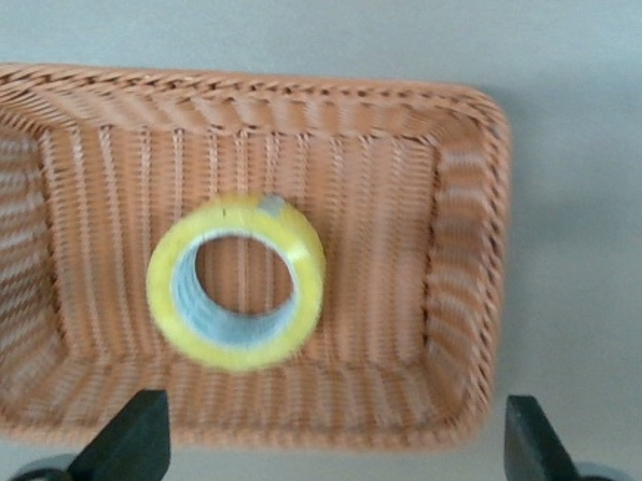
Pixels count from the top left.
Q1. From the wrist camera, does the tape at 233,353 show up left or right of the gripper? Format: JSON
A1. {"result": "left"}

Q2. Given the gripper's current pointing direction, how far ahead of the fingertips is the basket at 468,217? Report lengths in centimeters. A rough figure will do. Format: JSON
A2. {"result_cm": 22}

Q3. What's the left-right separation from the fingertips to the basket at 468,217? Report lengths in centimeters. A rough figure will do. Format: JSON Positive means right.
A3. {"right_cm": 7}

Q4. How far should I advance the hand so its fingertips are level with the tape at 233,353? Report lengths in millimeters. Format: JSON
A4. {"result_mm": 207}

